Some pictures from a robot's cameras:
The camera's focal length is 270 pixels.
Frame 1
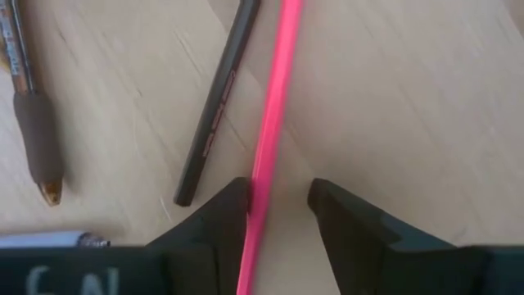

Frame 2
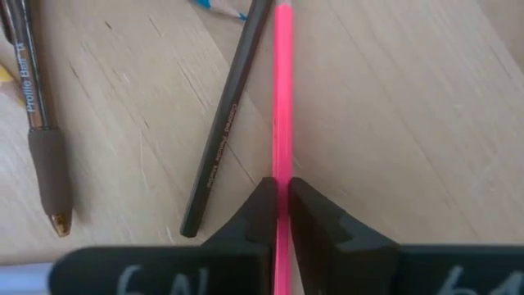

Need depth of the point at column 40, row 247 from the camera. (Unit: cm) 11.8 cm
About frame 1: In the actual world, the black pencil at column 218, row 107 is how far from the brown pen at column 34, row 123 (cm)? 7.1 cm
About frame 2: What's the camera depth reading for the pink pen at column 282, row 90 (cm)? 10.2 cm
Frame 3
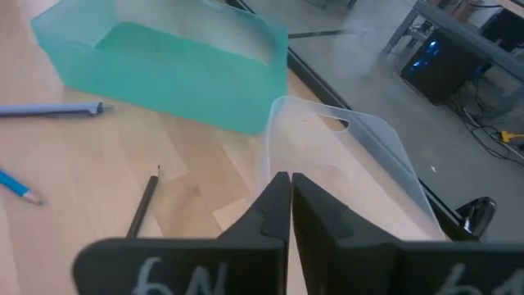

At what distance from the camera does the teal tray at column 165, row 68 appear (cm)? 26.2 cm
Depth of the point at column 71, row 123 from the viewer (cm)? 26.8 cm
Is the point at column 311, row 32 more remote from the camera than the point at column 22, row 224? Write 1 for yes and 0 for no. 1
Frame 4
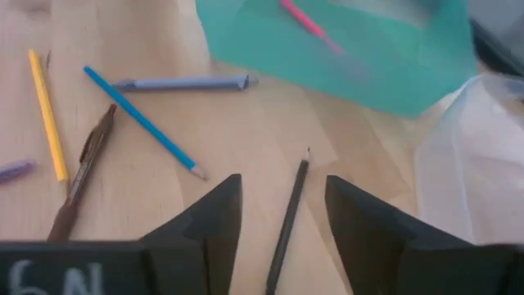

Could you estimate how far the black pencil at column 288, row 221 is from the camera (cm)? 20.9 cm
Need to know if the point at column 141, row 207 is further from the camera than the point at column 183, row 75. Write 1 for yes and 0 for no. 0
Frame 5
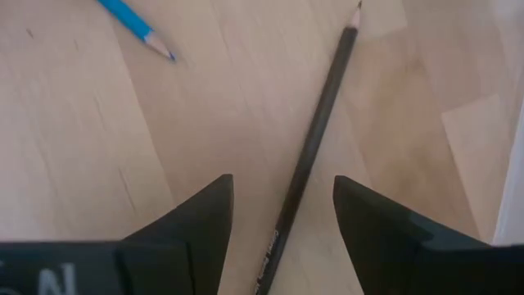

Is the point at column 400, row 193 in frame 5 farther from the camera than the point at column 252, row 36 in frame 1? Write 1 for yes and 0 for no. 1
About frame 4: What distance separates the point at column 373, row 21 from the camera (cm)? 35.7 cm
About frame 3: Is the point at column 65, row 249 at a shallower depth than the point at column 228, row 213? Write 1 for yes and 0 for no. 1
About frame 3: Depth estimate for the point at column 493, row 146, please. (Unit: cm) 205.9 cm
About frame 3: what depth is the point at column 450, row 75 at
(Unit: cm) 200.2 cm
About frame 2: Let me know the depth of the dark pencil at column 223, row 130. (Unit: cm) 10.6 cm
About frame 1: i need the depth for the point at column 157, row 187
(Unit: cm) 11.1 cm
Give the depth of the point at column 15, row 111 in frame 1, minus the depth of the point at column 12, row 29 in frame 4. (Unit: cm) -19.4 cm
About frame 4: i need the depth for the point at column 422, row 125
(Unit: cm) 27.3 cm
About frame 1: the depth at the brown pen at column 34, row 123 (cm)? 10.1 cm
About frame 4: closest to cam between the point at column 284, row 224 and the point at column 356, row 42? the point at column 284, row 224
